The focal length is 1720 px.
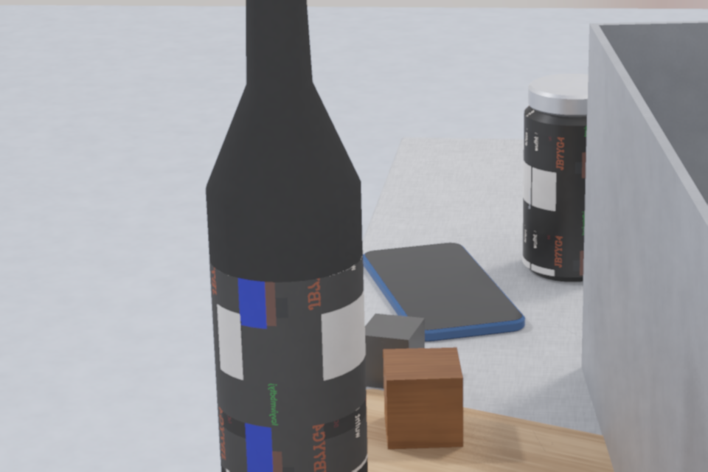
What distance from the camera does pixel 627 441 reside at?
89.2 cm

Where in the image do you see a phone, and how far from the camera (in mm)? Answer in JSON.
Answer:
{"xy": [443, 290], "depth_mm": 1186}

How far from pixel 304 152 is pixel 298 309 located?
0.075 meters

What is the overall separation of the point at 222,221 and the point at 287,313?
0.054 meters

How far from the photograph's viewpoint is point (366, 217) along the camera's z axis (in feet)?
11.786

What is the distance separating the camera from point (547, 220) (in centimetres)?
120.3

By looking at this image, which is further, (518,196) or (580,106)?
(518,196)

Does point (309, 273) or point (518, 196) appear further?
point (518, 196)

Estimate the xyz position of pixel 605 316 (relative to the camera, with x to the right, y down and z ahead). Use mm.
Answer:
(141, 45, 964)

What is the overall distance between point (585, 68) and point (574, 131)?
3609 mm

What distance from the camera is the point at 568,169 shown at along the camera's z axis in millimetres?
1184

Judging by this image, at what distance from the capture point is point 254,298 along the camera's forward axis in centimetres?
81.9

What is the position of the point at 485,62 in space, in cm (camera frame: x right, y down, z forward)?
(36.9, -48.7, 481.8)

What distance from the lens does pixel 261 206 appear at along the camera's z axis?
0.802m

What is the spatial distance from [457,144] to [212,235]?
0.737 metres

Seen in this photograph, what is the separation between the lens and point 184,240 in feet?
11.438

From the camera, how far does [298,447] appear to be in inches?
33.17

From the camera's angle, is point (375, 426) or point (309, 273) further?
point (375, 426)
